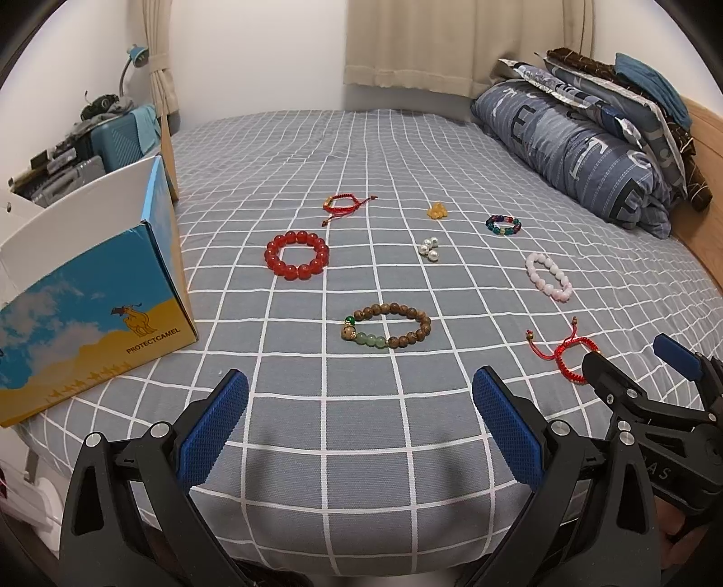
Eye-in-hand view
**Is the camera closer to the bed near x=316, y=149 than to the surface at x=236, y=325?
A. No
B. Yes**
A.

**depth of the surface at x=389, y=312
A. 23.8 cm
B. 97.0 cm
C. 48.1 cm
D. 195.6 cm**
A.

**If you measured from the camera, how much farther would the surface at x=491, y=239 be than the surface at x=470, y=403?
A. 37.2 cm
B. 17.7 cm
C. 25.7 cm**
B.

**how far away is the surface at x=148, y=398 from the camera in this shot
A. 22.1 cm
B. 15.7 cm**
B.

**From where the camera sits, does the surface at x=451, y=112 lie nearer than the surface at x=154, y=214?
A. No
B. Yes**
A.

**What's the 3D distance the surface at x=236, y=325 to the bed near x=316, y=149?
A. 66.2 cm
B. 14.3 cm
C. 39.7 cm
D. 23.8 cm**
A.

